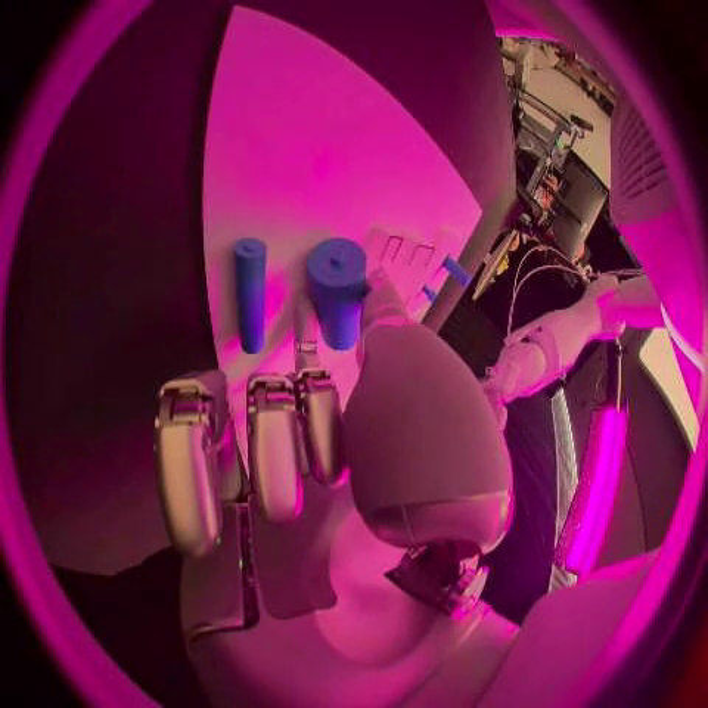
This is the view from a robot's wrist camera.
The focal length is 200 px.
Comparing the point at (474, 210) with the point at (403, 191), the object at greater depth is the point at (474, 210).
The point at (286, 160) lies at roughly 6.7 centimetres from the camera.
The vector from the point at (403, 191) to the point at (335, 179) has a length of 6.4 centimetres.
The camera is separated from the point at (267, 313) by 11.4 centimetres.
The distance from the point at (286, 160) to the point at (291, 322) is 8.3 centimetres.
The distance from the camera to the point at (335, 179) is 8.8 centimetres.
